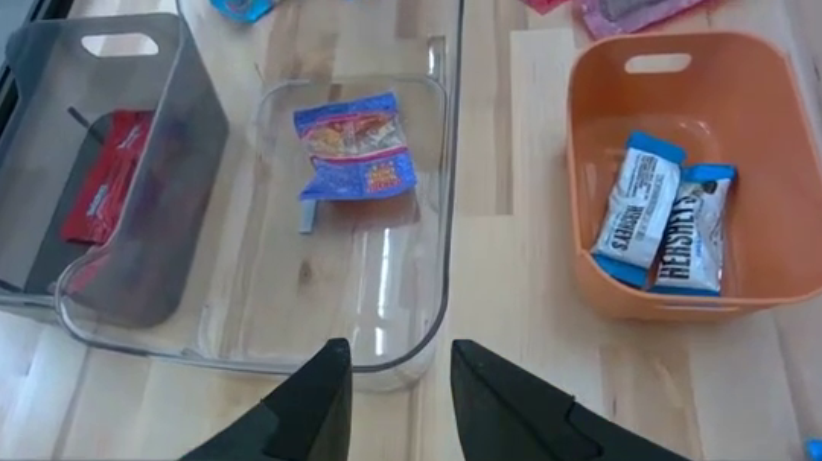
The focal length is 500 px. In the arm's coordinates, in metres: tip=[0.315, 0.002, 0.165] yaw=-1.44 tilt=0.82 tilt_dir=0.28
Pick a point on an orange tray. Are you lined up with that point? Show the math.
Orange tray: pixel (764, 87)
Spot straight below the gripper: (430, 450)
Error right in the image ≈ 0.189 m
Error up in the image ≈ 0.170 m
Image right, in the arm's axes = (cos(yaw), sin(yaw)) = (cos(-1.44), sin(-1.44)) = (0.130, -0.991)
Image up, in the arm's axes = (-sin(yaw), cos(yaw)) = (0.991, 0.130)
Move = error right × image right + error up × image up = 0.189 × (0.130, -0.991) + 0.170 × (0.991, 0.130) = (0.193, -0.165) m
Goal = tip + move = (0.315, 0.002) + (0.193, -0.165) = (0.508, -0.163) m
Length of the move = √(0.193² + (-0.165)²) = 0.254 m
Lined up (within 0.02 m)? 0.254 ≥ 0.02, so no
